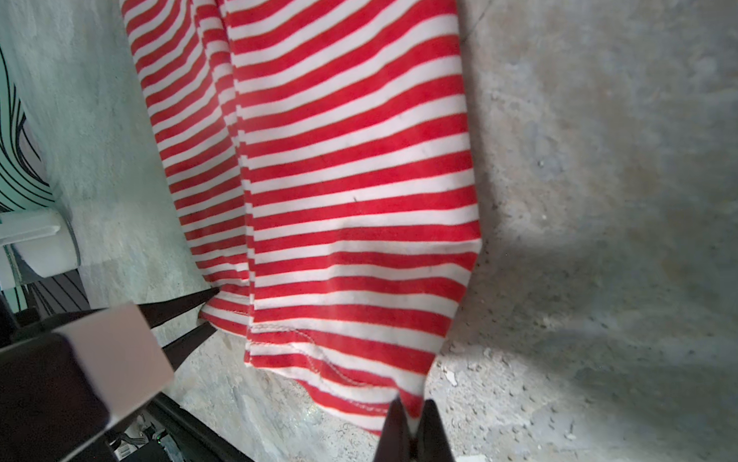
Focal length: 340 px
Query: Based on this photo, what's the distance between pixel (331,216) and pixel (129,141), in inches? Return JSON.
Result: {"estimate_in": 8.9}
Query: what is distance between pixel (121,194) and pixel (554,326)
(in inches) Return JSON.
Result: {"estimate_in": 14.1}
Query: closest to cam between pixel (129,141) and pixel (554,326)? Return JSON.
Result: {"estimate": "pixel (554,326)"}
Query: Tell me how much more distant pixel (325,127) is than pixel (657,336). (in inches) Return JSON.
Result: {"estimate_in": 1.9}
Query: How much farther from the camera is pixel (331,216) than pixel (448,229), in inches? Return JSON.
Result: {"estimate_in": 1.2}
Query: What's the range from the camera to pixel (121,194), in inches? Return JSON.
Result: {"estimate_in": 12.7}
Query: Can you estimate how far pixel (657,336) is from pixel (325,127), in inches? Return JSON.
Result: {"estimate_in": 4.5}
